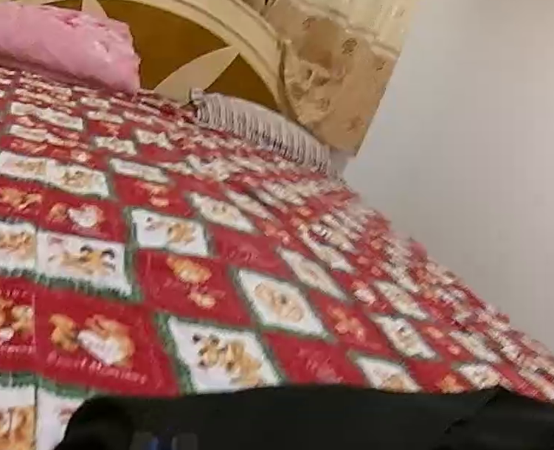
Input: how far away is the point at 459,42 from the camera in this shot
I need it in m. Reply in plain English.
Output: The depth is 2.34m.
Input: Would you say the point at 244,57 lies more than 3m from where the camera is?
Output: No.
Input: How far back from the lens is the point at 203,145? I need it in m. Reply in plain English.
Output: I'd say 1.07m.
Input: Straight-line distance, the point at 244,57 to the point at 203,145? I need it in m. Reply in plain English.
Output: About 0.97m apart.
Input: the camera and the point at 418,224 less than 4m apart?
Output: Yes.
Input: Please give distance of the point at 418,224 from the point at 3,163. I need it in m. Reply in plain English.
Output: About 2.23m.
